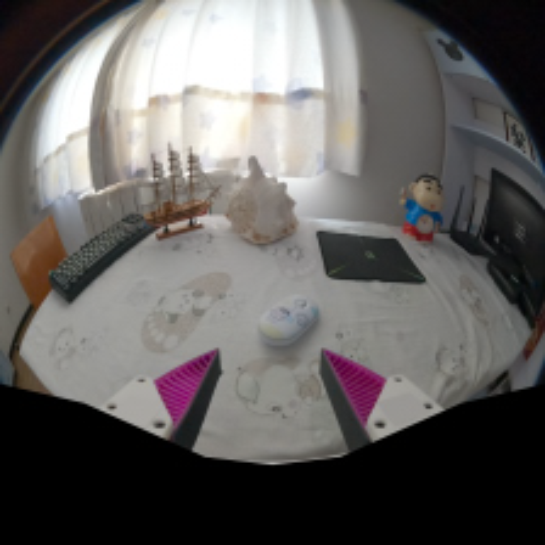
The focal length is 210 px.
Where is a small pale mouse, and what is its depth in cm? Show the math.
Pixel: (285, 322)
Endpoints: (274, 307), (302, 335)
Size in pixels = √((302 - 274)² + (335 - 307)²) = 40 px
Actual size ≈ 5.4 cm
Distance from the camera = focal length × actual size / size in pixels = 210 × 5.4 / 40 = 28.4 cm
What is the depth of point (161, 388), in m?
0.089
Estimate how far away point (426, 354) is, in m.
0.246
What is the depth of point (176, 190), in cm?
46.3
